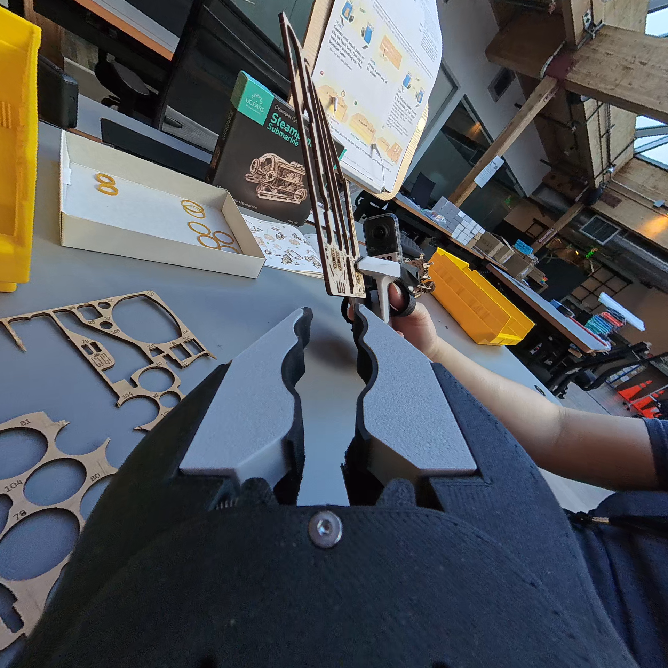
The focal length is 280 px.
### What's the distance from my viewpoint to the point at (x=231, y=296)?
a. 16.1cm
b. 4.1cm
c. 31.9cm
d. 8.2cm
c.

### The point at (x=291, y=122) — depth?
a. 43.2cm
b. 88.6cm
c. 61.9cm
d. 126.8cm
a.

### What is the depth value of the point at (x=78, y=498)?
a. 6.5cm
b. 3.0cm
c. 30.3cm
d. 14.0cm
d.

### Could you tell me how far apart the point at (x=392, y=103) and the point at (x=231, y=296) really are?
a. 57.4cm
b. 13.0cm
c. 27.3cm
a.

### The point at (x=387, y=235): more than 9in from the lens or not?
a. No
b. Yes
b.

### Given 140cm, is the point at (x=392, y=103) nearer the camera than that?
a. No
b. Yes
b.

